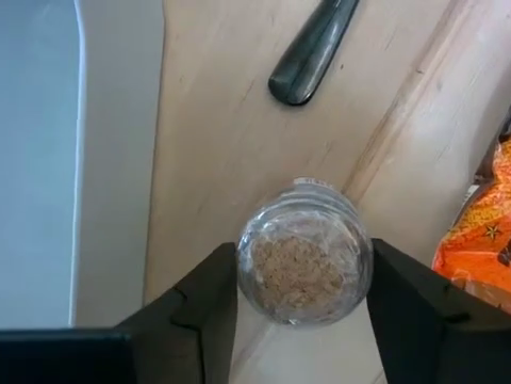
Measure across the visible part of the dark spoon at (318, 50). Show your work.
Actual span ≈ 1.7 cm
Opposite edges: (296, 37), (332, 59)
Span in the image = √((332 - 296)² + (59 - 37)²) = 42 px
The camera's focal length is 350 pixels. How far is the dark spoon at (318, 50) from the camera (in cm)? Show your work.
Depth = focal length × actual span / span in the image = 350 × 1.7 / 42 = 14.2 cm
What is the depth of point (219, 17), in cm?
13.9
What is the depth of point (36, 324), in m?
0.173
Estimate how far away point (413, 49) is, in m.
0.131
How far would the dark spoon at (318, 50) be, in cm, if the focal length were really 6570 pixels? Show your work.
Depth = focal length × actual span / span in the image = 6570 × 1.7 / 42 = 265.9 cm
